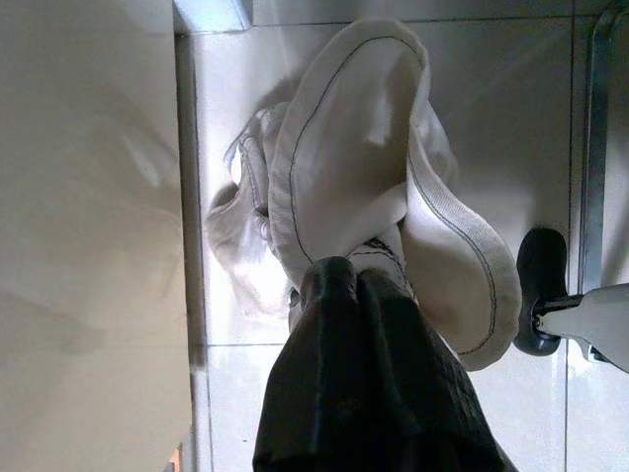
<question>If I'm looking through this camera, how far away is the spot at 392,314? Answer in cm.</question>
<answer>About 7.1 cm.</answer>
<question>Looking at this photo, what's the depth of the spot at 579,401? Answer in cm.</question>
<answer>About 61.1 cm.</answer>
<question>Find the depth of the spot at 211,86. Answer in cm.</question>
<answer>About 58.9 cm.</answer>
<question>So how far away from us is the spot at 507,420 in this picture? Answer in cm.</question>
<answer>About 62.0 cm.</answer>
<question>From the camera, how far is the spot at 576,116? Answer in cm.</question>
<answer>About 56.4 cm.</answer>
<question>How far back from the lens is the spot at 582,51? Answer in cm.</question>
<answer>About 55.5 cm.</answer>
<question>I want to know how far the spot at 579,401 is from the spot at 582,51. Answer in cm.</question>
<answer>About 51.4 cm.</answer>
